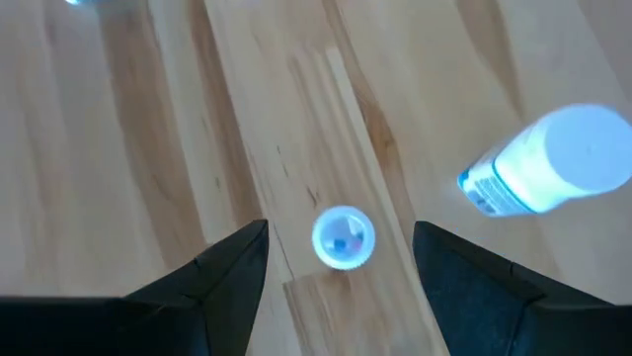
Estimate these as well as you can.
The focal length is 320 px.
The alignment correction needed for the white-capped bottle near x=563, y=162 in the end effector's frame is 95 millimeters to the right and 16 millimeters up.
